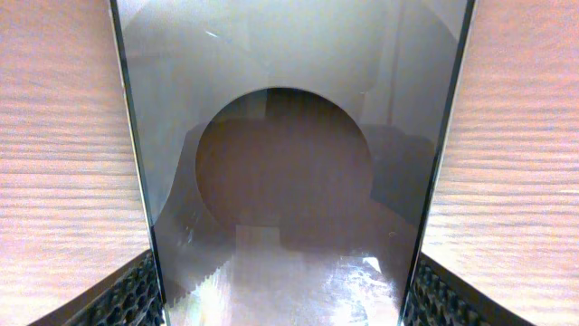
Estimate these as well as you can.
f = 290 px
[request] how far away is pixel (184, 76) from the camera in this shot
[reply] Roughly 3.7 inches.
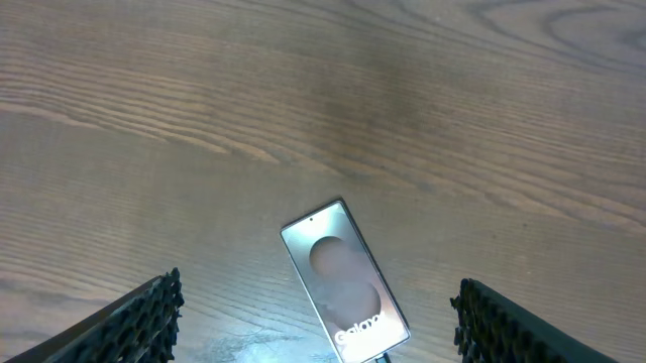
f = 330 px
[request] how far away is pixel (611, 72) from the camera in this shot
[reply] Roughly 16.1 inches.
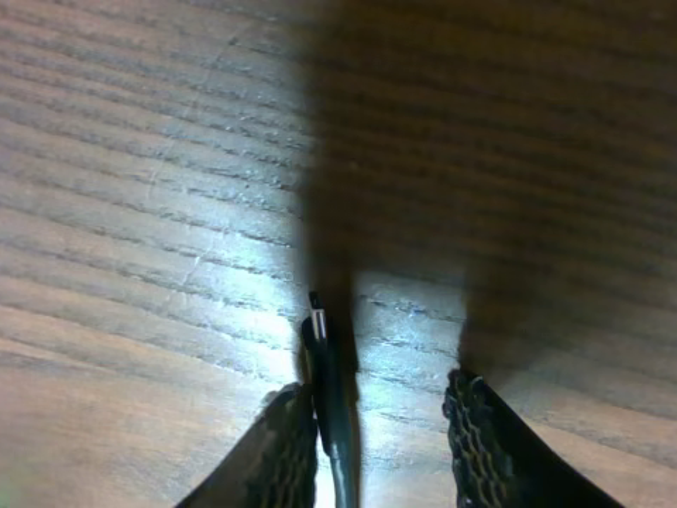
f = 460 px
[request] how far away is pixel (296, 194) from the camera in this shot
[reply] Roughly 3.1 inches.
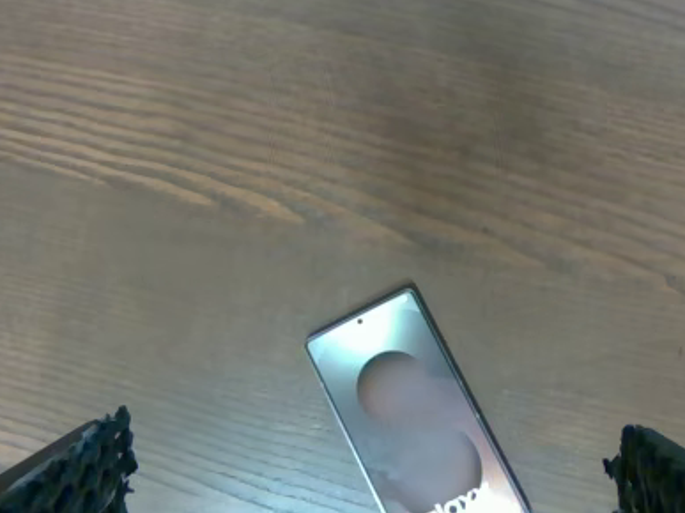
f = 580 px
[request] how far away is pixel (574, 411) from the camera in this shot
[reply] Roughly 13.9 inches.
